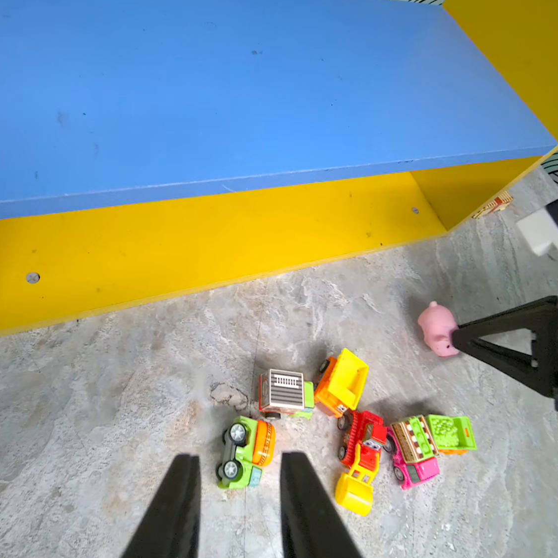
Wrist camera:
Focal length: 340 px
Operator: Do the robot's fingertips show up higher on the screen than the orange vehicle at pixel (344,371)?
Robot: no
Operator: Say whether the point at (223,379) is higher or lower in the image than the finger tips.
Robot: higher
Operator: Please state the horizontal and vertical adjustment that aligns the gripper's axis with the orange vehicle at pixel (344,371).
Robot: 8.8 cm right and 10.6 cm down
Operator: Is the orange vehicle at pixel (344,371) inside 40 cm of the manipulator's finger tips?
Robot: yes
